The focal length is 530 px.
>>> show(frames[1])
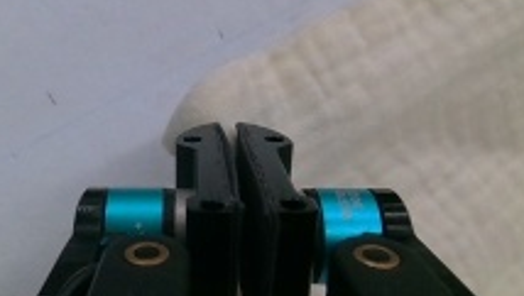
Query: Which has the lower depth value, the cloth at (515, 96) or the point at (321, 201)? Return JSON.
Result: {"result": "point at (321, 201)"}
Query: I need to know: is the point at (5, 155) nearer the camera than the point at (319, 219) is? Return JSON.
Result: {"result": false}
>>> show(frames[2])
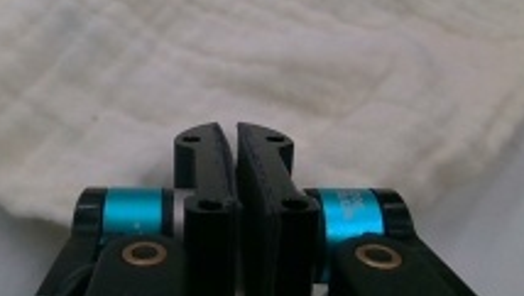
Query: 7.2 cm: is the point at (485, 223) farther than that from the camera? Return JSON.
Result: {"result": true}
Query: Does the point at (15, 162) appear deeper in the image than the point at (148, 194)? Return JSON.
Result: {"result": true}
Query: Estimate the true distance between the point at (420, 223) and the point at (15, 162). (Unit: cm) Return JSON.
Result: {"result_cm": 9.2}
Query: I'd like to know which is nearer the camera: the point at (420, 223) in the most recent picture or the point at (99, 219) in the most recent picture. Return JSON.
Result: {"result": "point at (99, 219) in the most recent picture"}
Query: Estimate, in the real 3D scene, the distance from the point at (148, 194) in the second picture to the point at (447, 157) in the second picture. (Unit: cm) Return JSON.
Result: {"result_cm": 8.0}
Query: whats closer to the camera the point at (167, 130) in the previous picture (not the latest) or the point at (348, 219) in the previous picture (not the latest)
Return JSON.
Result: {"result": "point at (348, 219) in the previous picture (not the latest)"}
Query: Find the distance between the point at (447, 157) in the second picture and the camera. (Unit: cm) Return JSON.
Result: {"result_cm": 13.5}
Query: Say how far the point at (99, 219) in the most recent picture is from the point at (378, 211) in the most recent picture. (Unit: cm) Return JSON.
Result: {"result_cm": 4.3}
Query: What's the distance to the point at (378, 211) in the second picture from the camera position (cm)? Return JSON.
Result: {"result_cm": 8.4}
